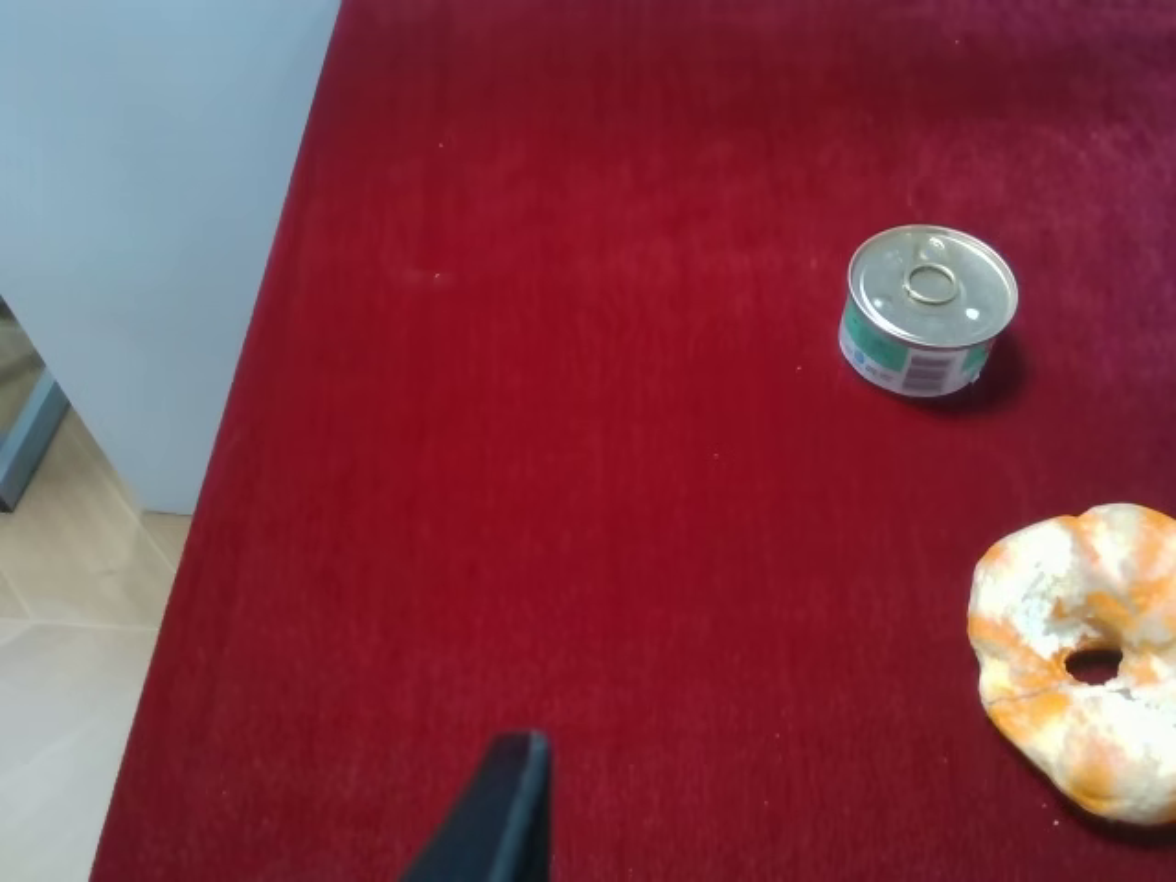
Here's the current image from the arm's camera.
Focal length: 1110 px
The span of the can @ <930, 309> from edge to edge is 62 mm.
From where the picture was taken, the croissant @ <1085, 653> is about 380 mm away.
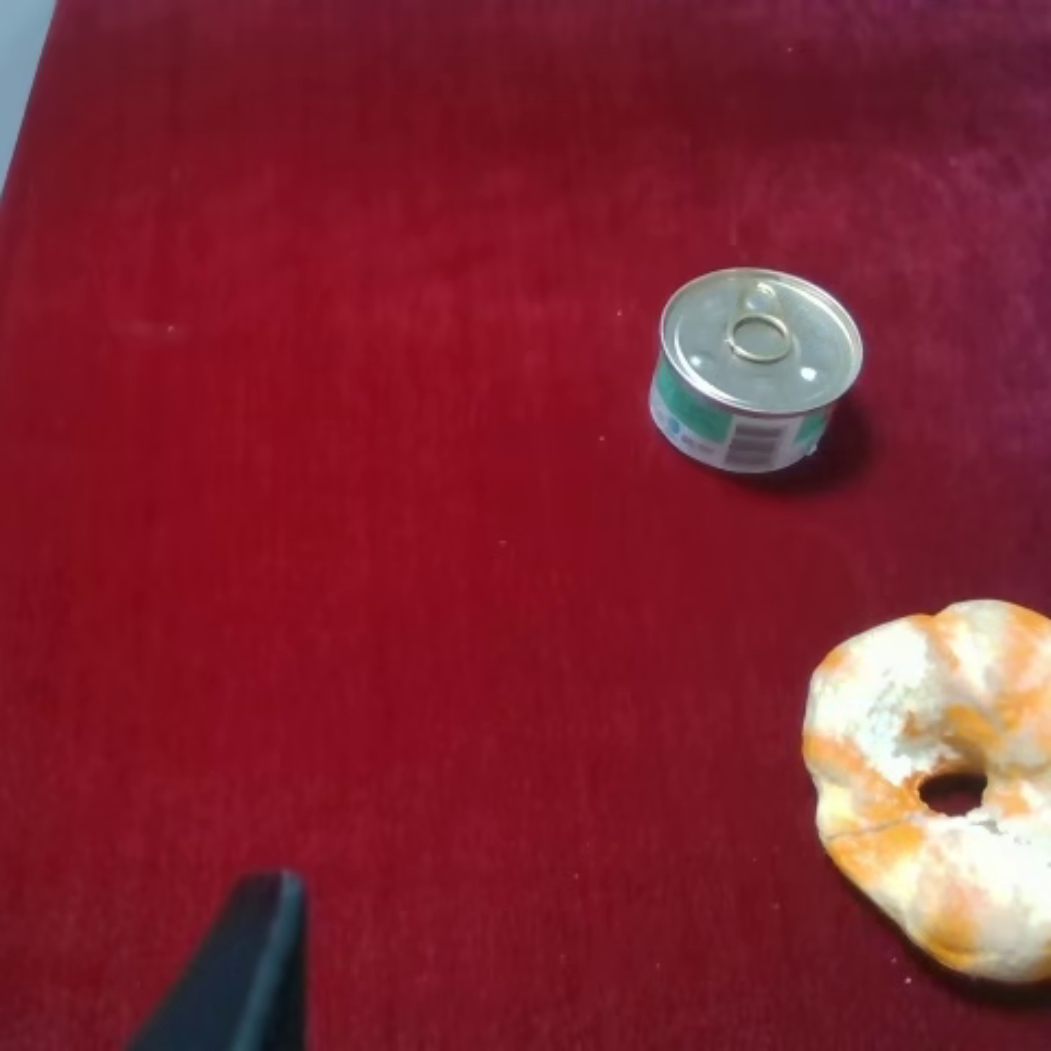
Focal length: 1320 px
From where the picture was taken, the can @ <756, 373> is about 432 mm away.
